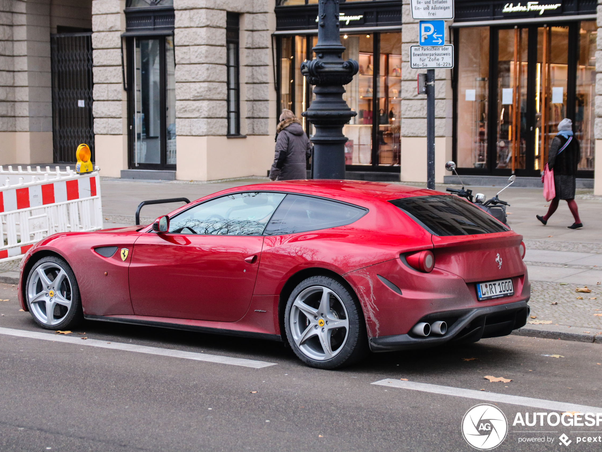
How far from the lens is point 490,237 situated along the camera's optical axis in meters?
5.82

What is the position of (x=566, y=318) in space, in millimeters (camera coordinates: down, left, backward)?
(788, -2257, -7177)

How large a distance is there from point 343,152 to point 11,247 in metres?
4.25

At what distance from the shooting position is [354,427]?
14.9 ft

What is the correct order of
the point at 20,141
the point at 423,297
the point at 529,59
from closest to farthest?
the point at 423,297 → the point at 529,59 → the point at 20,141

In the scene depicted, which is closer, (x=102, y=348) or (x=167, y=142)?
(x=102, y=348)

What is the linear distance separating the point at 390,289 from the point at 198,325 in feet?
5.47

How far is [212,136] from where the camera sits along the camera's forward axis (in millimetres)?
21012

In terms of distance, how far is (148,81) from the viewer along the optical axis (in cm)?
2207

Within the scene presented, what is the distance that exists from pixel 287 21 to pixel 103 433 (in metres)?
18.8

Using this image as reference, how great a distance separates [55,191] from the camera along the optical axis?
10.8m

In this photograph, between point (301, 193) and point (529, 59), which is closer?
point (301, 193)

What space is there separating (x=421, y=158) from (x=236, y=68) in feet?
18.5

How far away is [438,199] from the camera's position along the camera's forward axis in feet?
20.5

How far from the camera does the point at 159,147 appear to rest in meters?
22.1

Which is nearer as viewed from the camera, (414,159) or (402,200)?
(402,200)

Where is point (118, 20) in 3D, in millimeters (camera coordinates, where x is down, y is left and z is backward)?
(-5365, 4778, -22020)

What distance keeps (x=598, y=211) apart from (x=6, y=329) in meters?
10.8

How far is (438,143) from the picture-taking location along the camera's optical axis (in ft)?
65.4

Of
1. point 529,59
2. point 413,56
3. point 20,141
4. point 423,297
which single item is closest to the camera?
point 423,297

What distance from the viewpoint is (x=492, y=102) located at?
1956 centimetres

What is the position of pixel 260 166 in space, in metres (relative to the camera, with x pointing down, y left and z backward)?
(-1.60, 1.09, -22.65)

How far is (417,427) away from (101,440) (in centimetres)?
167
